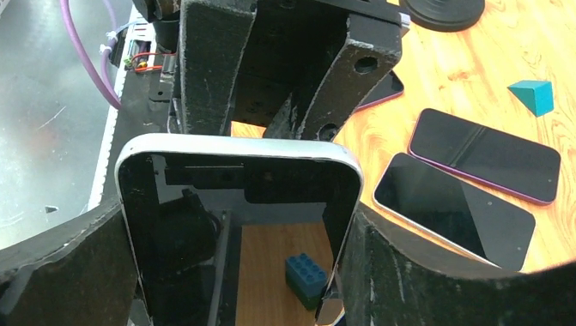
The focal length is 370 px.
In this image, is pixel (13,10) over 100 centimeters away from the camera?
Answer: nope
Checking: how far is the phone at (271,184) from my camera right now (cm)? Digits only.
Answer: 10.5
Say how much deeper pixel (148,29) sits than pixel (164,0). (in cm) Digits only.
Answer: 13.2
